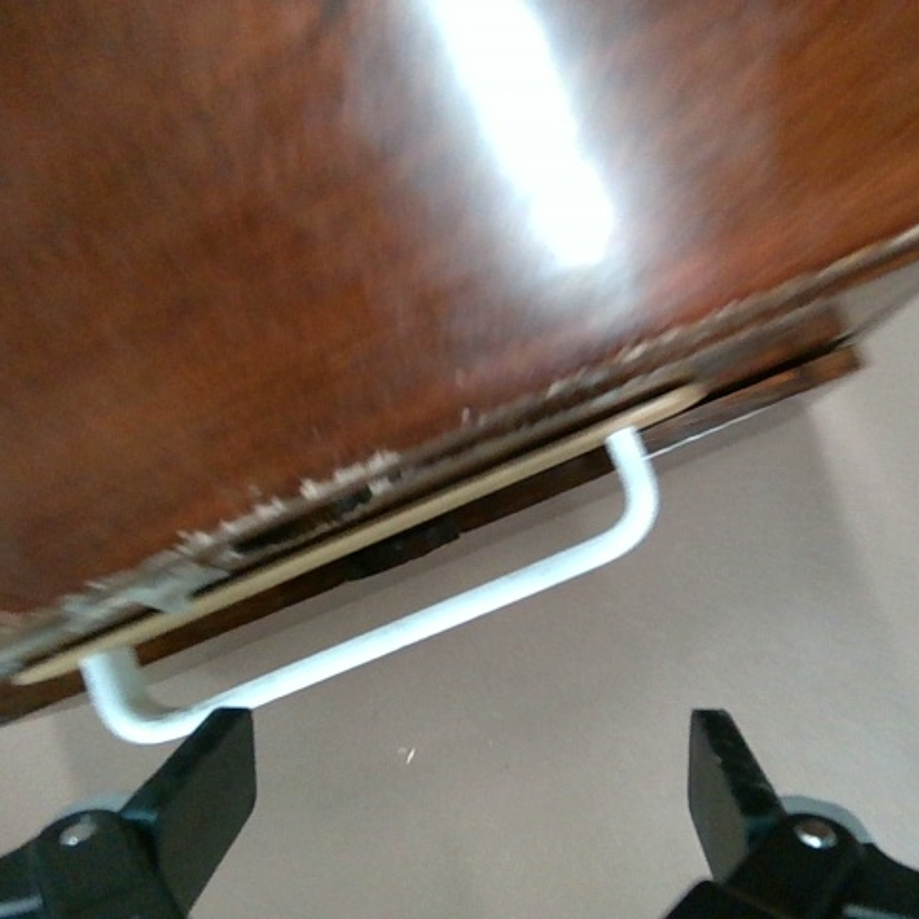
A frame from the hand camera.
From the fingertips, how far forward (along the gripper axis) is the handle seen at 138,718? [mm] 24 millimetres
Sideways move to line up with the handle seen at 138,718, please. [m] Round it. 0.09 metres left
